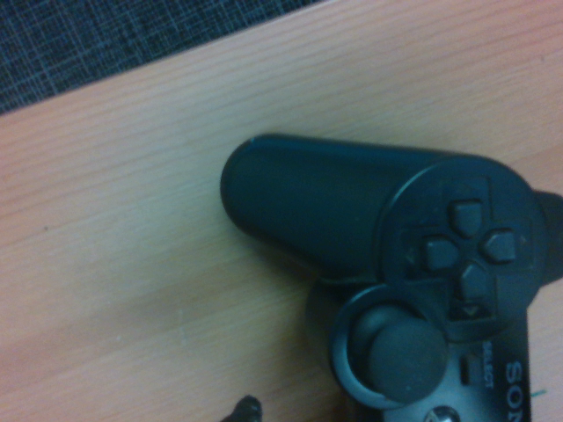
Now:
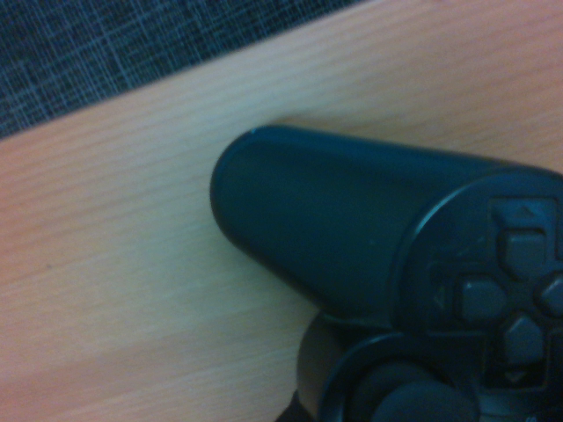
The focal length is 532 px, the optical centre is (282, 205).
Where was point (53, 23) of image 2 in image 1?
out of view
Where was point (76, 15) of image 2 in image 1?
[14, 43]
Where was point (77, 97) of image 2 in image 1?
hidden
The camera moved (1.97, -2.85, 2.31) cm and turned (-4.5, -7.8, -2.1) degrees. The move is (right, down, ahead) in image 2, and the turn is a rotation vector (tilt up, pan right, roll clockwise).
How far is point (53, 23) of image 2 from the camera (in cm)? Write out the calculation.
Match in image 1: out of view, so can't triangulate
Depth ~ 61.5 cm
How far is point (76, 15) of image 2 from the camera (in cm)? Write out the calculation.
Match in image 1: (14, 43)
Lens distortion: small
Without the rotation = (14, 43) rotated by (4.5, 7.8, 2.1) degrees = (100, -2)
Parallax in x = 100 - 76 = 24 px
Pixels from centre = 100 - 282 = -182 px
Depth = (focal length * move right - pixels from centre * move ahead) / parallax = (532 * 1.97 - (-182) * 2.31) / 24 = (1048.04 - (-420.42)) / 24 = 1468.46 / 24 = 61.2 cm
